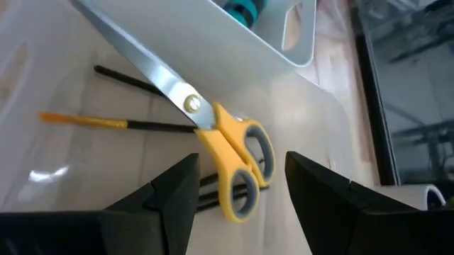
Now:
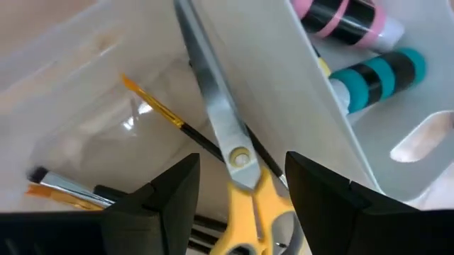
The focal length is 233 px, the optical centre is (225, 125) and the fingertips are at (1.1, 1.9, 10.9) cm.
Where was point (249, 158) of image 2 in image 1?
[199, 100]
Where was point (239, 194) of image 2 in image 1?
[211, 133]
